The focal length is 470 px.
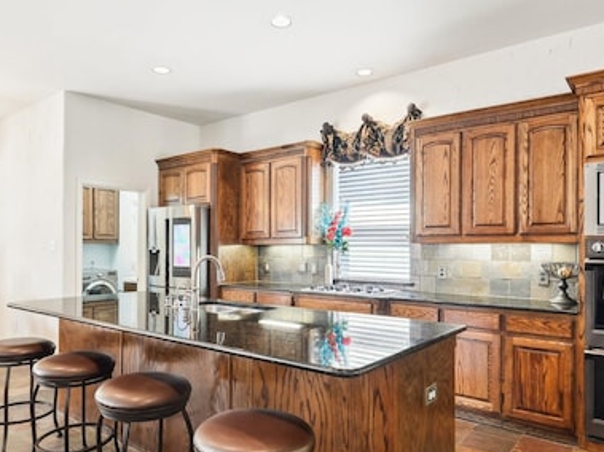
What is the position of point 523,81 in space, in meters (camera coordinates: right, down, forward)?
(1.76, -1.15, 4.00)

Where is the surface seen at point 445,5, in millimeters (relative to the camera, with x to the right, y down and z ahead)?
(946, -1469, 3319)

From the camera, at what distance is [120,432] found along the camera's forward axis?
3009 mm

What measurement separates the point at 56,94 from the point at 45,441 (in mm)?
3594

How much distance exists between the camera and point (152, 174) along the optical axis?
5.68m

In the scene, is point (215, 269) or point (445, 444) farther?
point (215, 269)

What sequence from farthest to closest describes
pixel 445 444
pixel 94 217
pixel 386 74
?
pixel 94 217
pixel 386 74
pixel 445 444

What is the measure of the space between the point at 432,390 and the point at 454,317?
1554 mm

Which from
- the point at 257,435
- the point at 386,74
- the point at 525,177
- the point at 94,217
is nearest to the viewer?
the point at 257,435

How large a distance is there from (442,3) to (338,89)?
1.82 m

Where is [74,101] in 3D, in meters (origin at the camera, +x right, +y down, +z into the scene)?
(-2.43, -1.32, 4.93)

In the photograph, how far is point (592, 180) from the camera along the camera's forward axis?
124 inches

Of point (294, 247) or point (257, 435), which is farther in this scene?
point (294, 247)

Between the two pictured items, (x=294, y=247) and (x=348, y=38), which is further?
(x=294, y=247)

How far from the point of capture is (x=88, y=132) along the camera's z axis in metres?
5.05

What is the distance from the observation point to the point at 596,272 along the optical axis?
3093mm

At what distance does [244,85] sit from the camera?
4.79 metres

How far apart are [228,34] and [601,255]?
3.00 m

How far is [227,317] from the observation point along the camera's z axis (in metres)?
2.59

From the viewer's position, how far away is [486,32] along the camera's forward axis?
377 cm

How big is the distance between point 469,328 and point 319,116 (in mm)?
2749

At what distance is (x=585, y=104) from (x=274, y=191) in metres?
2.88

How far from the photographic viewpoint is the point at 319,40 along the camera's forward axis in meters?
3.83
